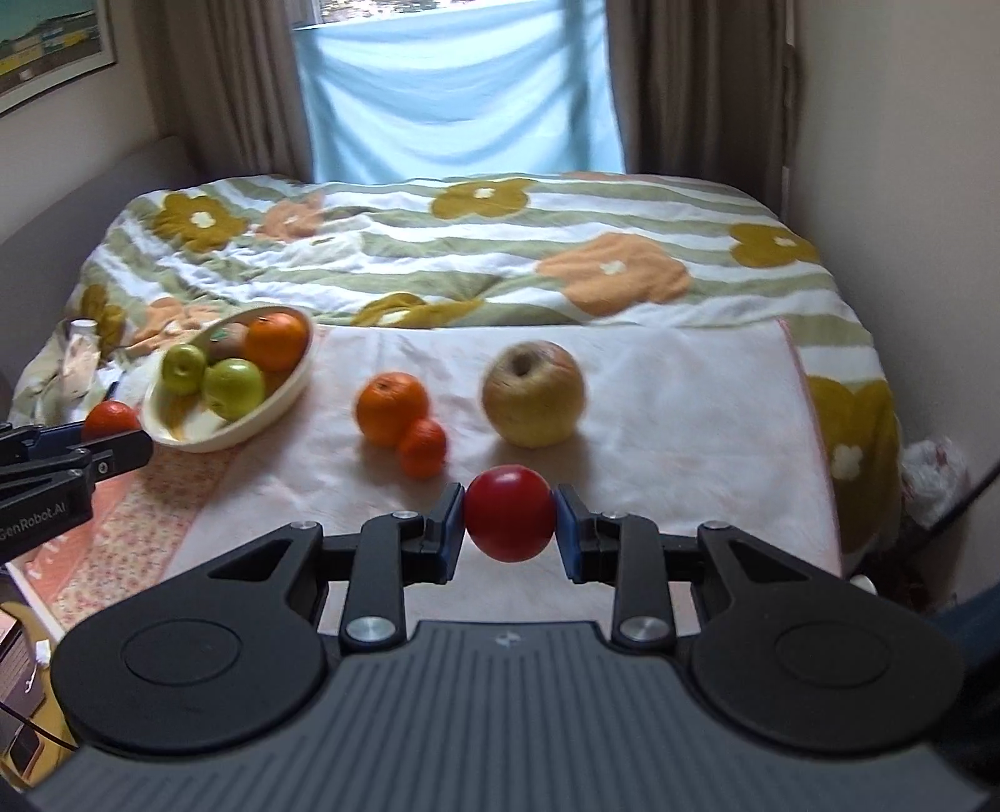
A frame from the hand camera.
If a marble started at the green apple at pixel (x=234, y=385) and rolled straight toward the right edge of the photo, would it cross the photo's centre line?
Yes.

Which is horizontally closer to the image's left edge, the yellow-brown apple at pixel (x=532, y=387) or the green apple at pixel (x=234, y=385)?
The green apple.

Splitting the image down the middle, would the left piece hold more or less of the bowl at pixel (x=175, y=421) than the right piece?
More.

